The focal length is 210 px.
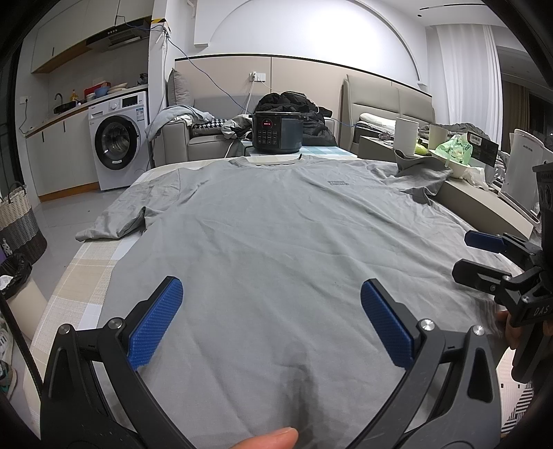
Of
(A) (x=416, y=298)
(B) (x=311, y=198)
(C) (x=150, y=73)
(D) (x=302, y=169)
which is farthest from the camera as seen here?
(C) (x=150, y=73)

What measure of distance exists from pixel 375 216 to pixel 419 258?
0.121 m

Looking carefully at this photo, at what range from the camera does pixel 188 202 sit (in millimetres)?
377

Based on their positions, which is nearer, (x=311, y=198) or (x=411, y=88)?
(x=311, y=198)

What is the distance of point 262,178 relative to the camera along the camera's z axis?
490 mm

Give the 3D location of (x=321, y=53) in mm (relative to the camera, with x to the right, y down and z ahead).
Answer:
(642, -2133, 2092)

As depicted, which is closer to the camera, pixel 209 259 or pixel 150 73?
pixel 209 259

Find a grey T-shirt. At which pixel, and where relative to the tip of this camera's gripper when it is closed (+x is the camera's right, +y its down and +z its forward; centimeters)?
(277,221), offset (0.8, -3.0, 18.5)

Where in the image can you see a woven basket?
(17,221)

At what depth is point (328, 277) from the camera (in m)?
0.215

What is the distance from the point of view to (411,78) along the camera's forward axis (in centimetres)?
238.1

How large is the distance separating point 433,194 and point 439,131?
476 mm

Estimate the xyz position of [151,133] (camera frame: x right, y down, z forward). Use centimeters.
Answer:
(-98.0, -68.8, 143.9)

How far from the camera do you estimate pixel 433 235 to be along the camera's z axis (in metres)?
0.284

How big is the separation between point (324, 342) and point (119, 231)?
330mm

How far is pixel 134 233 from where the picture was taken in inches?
11.98

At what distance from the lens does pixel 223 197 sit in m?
0.394

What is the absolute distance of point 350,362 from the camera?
12.9 centimetres

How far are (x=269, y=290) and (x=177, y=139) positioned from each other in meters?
1.685

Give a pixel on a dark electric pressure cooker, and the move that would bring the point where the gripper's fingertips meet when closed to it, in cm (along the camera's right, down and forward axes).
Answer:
(277,132), offset (2.9, -49.6, 95.6)
